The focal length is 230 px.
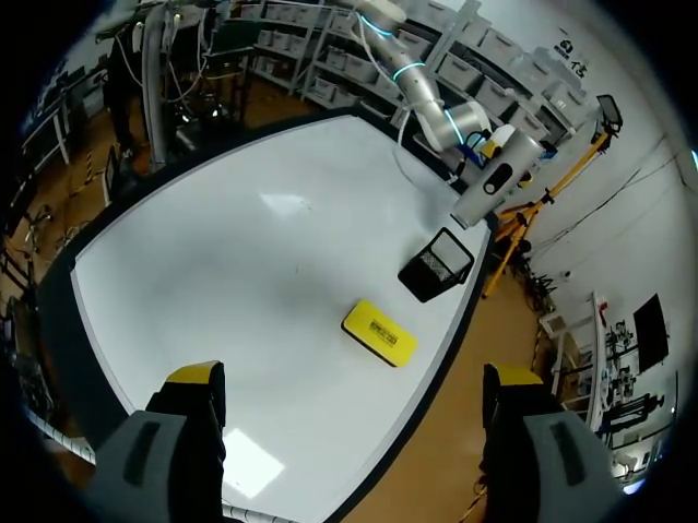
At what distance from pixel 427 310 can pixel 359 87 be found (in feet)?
7.747

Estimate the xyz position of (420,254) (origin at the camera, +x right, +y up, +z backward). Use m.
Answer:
(0.114, 0.011, -0.360)

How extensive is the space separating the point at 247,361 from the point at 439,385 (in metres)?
0.298

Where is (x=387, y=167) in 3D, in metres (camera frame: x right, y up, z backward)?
(0.098, 0.245, -0.561)

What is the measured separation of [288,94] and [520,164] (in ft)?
9.289

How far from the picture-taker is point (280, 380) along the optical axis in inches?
10.10

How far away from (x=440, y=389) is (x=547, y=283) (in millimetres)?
2065

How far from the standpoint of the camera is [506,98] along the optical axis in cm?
104.1

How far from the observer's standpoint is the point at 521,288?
188.1cm

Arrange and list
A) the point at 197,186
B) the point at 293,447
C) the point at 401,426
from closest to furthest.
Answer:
the point at 293,447 < the point at 401,426 < the point at 197,186

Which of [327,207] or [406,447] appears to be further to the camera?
[406,447]

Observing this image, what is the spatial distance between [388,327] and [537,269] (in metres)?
2.734

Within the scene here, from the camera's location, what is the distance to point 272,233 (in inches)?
14.05

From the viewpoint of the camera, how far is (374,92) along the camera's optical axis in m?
1.682

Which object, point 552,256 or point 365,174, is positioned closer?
point 365,174

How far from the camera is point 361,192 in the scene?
47.4cm

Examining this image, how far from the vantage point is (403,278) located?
39.2 centimetres

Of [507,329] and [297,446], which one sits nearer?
[297,446]

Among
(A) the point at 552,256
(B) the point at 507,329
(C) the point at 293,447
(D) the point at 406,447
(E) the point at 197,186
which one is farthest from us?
(A) the point at 552,256

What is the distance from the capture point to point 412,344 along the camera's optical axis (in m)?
0.314

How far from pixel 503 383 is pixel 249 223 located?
37.8cm

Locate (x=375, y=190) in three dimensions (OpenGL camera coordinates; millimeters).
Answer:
(58, 158, -494)

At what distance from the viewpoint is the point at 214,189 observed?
35.8 centimetres
